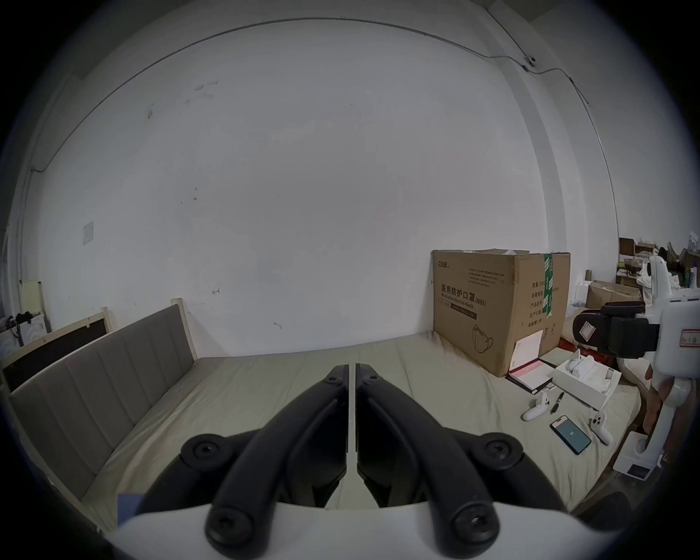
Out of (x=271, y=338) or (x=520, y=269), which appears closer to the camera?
(x=520, y=269)

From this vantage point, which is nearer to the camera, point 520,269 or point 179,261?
point 520,269

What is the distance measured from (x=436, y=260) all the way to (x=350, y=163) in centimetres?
72.9

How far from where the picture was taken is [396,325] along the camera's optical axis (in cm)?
117.8

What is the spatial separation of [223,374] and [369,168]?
52.13 inches

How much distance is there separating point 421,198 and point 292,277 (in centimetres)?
84.5

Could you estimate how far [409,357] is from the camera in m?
0.94

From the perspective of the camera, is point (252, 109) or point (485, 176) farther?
point (485, 176)

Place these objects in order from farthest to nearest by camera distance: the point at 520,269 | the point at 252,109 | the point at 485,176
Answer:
1. the point at 485,176
2. the point at 252,109
3. the point at 520,269

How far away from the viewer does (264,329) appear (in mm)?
1061

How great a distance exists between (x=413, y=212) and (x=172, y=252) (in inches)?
56.35

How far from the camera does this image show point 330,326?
1.11m

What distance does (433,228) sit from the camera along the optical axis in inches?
44.36

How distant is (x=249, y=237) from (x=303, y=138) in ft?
2.04

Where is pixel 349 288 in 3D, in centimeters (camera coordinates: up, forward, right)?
(-3.8, 110.4, -0.6)

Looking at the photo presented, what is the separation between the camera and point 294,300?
1068mm

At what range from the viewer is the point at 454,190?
3.640 feet

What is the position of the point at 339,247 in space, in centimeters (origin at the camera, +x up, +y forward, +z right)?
(17.5, 106.8, -5.6)

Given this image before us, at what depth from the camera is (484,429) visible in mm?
424

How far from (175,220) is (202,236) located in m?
0.24

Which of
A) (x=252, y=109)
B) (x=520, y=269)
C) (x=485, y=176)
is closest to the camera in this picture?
(x=520, y=269)

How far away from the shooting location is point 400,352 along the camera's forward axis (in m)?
0.99

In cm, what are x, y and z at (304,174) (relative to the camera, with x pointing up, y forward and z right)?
(56.0, 98.7, -24.1)
